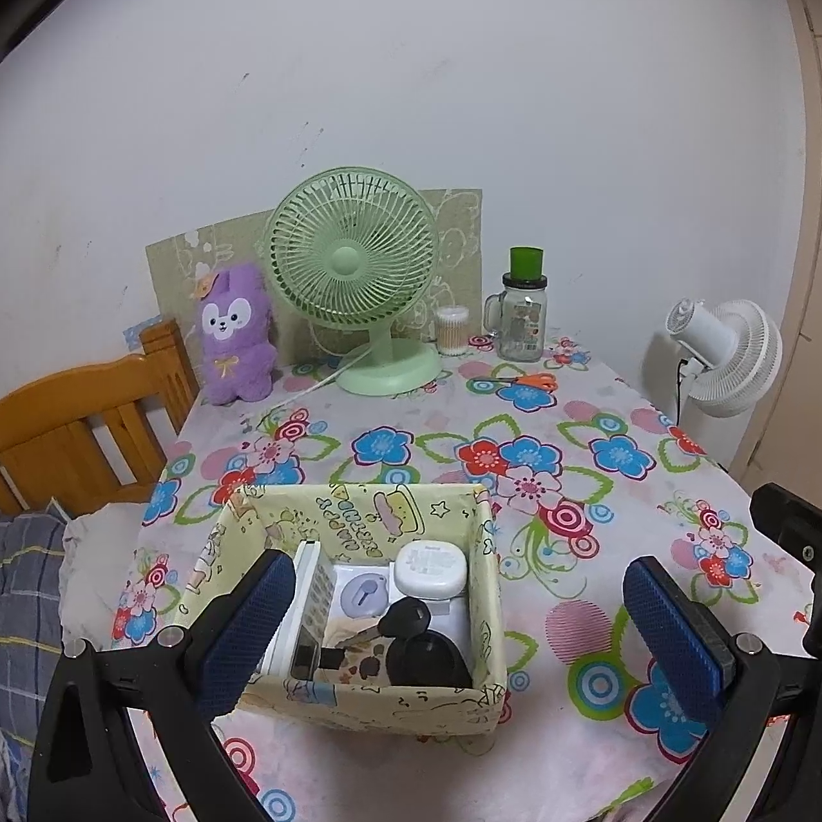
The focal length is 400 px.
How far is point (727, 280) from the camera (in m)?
0.823
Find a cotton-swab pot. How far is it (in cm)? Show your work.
Position in the image: (452, 328)
Endpoints: (451, 306), (451, 356)
Size in pixels = 356 - 306 = 50 px
Actual size ~ 8.7 cm
Distance from the camera = focal length * actual size / size in pixels = 400 * 8.7 / 50 = 69.6 cm
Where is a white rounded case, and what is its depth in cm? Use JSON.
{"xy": [431, 569], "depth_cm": 26.8}
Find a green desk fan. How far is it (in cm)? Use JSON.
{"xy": [356, 261], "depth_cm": 41.1}
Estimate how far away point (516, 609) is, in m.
0.294
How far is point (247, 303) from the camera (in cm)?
52.4
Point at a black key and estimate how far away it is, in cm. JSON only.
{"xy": [403, 621], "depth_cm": 25.3}
